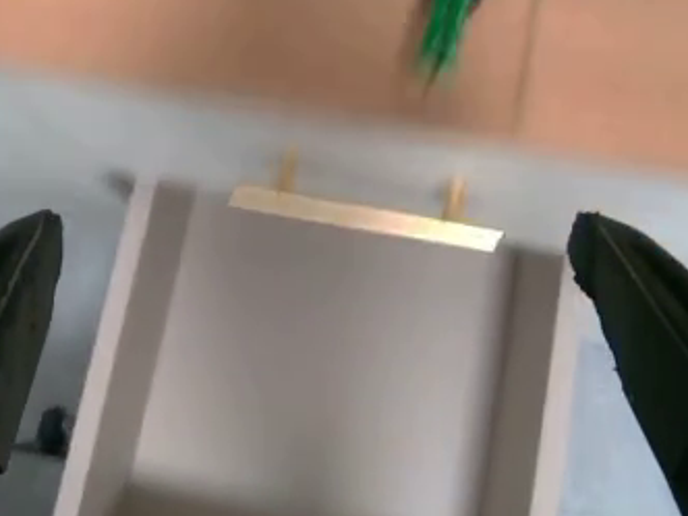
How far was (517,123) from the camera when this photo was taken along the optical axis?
27.1 cm

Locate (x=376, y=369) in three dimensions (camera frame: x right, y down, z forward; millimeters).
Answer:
(29, 106, 652)

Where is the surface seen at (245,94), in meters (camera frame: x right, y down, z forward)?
(-0.039, -0.065, 0.266)

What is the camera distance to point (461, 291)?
0.664m

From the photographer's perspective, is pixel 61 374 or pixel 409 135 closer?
pixel 409 135

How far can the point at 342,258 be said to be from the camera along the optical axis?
64.8cm

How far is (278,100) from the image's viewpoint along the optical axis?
0.875 feet

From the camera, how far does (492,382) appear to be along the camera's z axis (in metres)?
0.649

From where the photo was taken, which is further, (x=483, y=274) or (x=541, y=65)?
(x=483, y=274)

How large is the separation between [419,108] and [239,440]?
441 mm

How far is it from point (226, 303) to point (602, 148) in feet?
1.437

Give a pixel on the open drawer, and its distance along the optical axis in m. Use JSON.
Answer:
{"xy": [316, 413], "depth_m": 0.635}

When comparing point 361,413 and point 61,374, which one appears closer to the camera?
point 361,413

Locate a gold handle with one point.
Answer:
(367, 220)

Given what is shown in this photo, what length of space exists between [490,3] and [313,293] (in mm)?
410

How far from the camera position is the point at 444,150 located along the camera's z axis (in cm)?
27.7

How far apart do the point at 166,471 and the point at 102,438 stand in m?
0.129

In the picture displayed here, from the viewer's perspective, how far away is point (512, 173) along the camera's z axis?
295 millimetres

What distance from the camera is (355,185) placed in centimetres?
34.3
